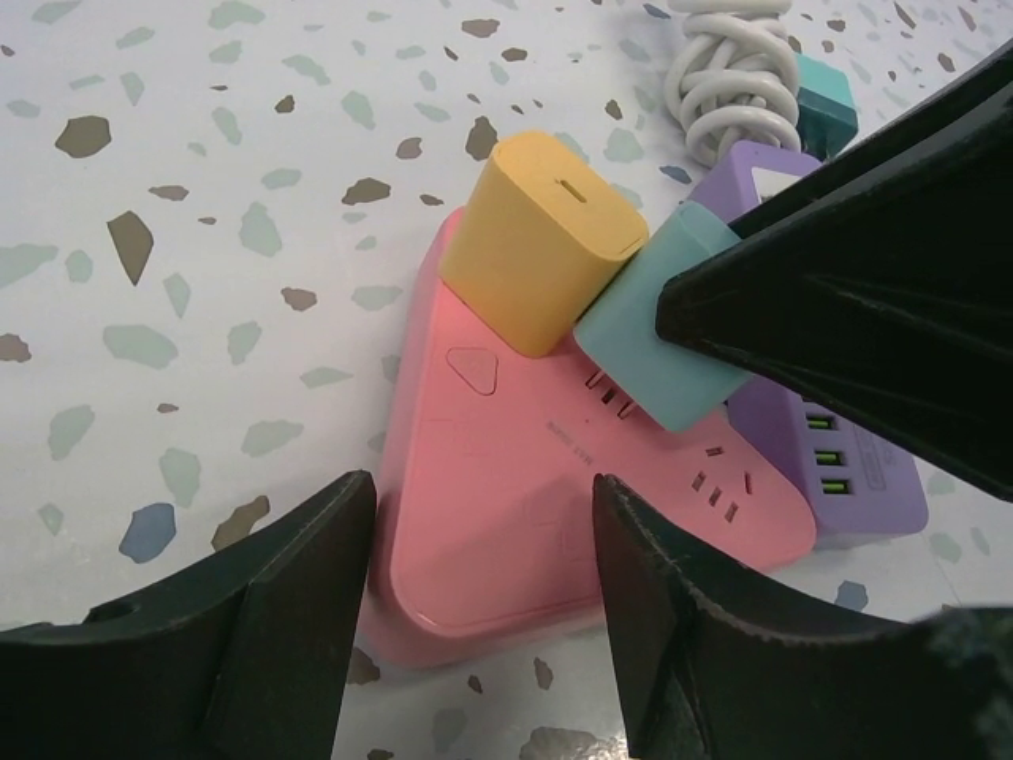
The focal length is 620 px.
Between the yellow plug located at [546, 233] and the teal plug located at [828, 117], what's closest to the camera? yellow plug
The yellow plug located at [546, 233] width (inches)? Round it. 2
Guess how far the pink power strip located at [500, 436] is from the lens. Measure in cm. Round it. 15
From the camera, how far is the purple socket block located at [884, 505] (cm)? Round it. 20
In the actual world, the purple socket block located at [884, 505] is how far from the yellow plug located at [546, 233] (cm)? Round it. 14
